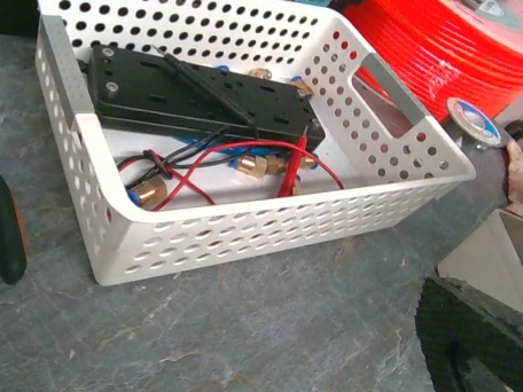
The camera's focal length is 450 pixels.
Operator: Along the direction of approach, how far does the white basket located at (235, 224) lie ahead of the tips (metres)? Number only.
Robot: 0.135
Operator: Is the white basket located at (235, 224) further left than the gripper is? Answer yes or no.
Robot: no
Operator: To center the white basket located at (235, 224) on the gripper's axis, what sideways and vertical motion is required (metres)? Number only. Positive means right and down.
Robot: [0.013, 0.062]
